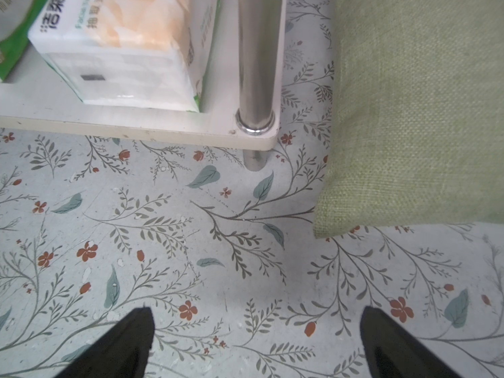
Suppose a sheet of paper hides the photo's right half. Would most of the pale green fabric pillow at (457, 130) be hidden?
Yes.
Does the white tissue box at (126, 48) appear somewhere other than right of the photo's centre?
Yes.
